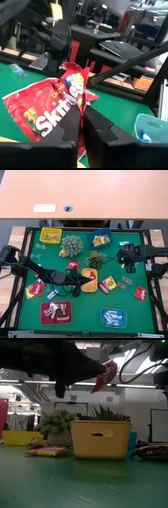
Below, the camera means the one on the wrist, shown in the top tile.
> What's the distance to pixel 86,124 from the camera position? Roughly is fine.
~9 centimeters
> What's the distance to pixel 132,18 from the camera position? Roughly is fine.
~329 centimeters
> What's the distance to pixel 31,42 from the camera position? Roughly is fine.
~30 centimeters
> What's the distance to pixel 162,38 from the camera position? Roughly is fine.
~320 centimeters
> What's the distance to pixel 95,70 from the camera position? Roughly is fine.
~89 centimeters
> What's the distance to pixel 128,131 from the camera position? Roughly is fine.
~39 centimeters
